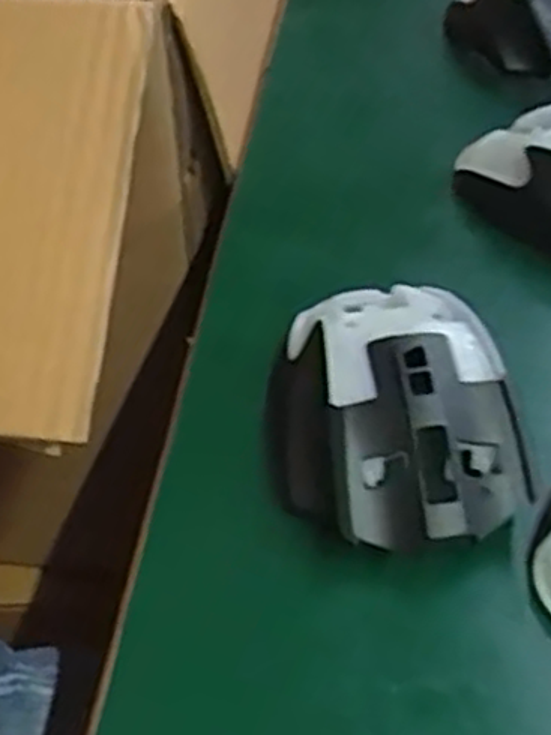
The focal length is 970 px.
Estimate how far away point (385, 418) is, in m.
0.283
